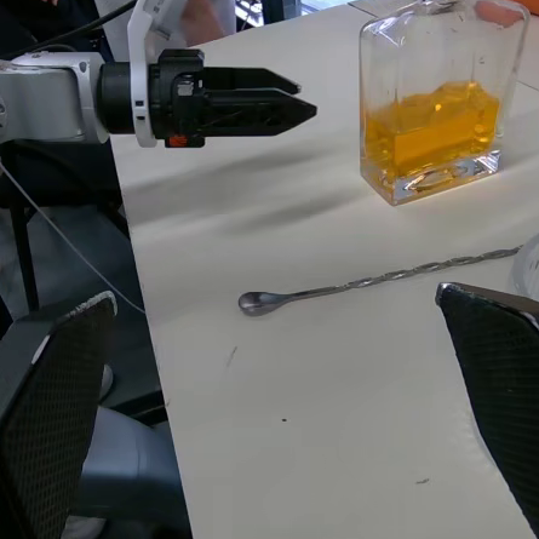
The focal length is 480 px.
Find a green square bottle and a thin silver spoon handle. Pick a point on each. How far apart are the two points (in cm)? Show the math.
Green square bottle: at (439, 61), depth ≈ 30.9 cm
Thin silver spoon handle: at (254, 303), depth ≈ 30.5 cm
Difference in the image plane ≈ 20.0 cm
Depth difference = 30.9 - 30.5 = 0.4 cm
Straight-line distance = √(difference in the image plane² + depth difference²) = √(20.0² + 0.4²) = 20.0 cm
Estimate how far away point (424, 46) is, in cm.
30.4
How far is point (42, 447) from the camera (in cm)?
6.8
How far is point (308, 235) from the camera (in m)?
0.349
